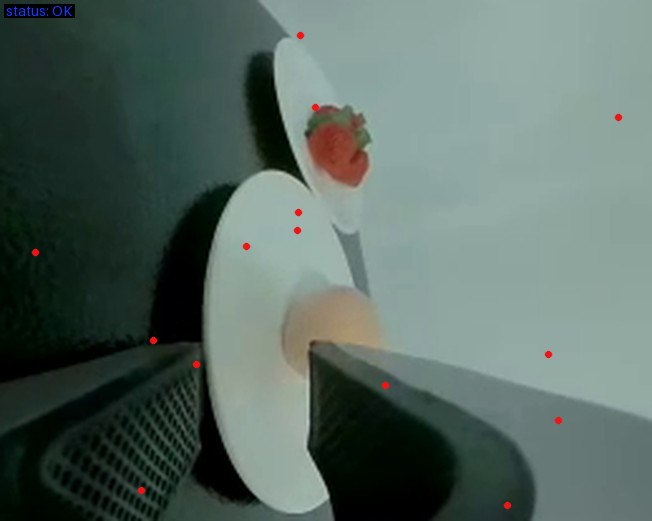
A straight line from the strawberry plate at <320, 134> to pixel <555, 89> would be 633mm long.
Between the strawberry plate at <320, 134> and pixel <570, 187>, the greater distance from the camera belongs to pixel <570, 187>.
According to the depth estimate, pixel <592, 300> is 564mm from the camera.
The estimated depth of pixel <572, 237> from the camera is 609mm.
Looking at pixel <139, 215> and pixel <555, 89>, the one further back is pixel <555, 89>.
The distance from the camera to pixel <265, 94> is 220mm.
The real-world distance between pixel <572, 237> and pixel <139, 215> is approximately 687mm.
